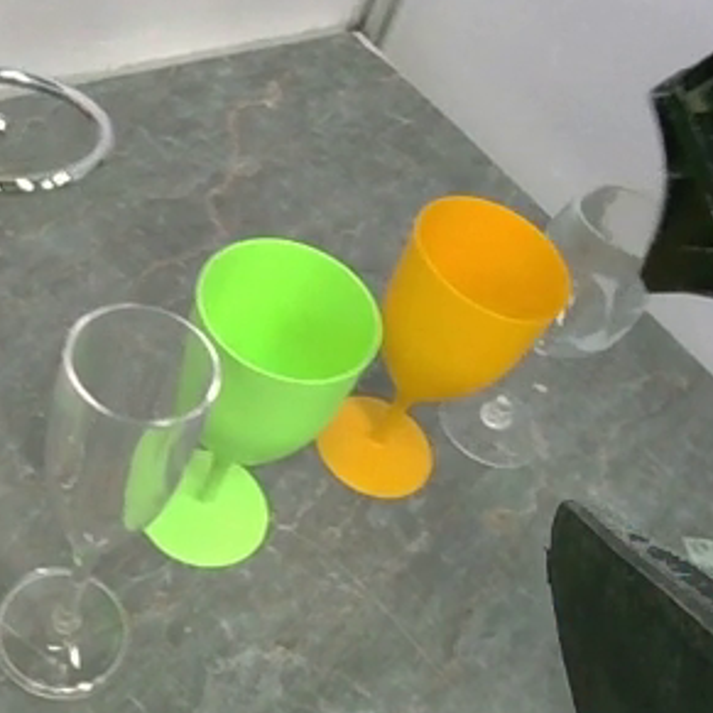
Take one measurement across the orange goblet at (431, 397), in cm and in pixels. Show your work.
True span ~ 18.3 cm
Edge pixels: (386, 498), (513, 214)
Span in pixels = sqrt((513 - 386)**2 + (498 - 214)**2) = 311 px
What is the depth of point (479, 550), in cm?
62.1
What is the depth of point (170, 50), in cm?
84.4
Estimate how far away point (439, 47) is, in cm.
93.2
